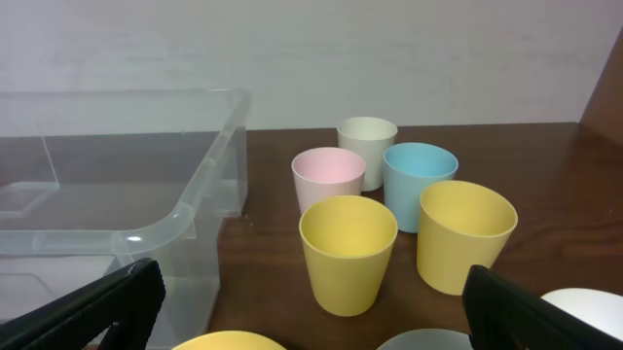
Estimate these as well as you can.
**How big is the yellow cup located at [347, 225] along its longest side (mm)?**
100 mm

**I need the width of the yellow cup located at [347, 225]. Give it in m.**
0.062 m

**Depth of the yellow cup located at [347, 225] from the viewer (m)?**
0.282 m

